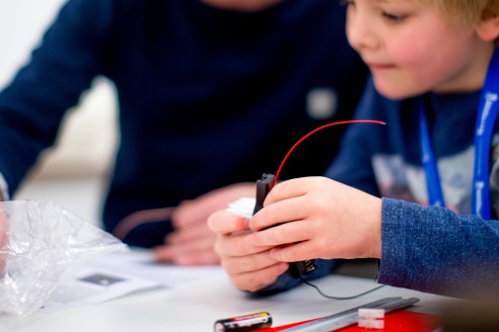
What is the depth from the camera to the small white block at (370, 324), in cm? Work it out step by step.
Edges: (357, 324), (384, 324)
Real size across the line of sight ≈ 2.6 cm
Size in the image = 384 - 357 = 27 px
Focal length ≈ 650 px
Distance from the camera = focal length * real size / size in the image = 650 * 2.6 / 27 = 62.6 cm
